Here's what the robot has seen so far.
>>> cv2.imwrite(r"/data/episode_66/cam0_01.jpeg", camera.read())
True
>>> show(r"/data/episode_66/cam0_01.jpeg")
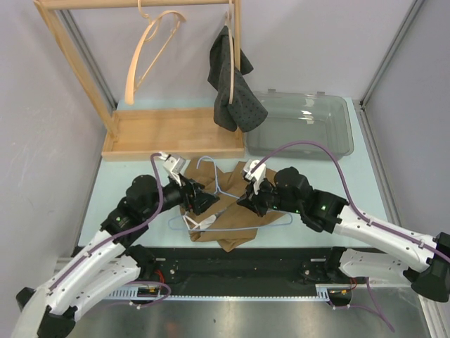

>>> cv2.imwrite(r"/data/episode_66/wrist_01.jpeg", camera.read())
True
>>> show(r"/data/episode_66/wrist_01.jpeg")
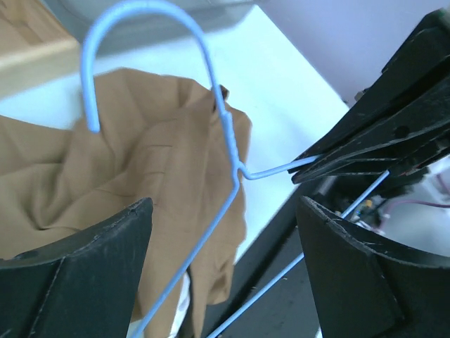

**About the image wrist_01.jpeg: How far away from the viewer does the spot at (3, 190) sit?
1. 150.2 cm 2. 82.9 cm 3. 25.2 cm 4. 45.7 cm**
3.

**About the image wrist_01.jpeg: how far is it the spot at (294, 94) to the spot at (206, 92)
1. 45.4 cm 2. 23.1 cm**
2.

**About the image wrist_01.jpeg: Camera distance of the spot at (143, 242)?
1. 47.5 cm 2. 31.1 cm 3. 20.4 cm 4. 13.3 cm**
4.

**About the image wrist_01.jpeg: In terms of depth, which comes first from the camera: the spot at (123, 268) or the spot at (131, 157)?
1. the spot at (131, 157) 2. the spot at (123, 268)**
2.

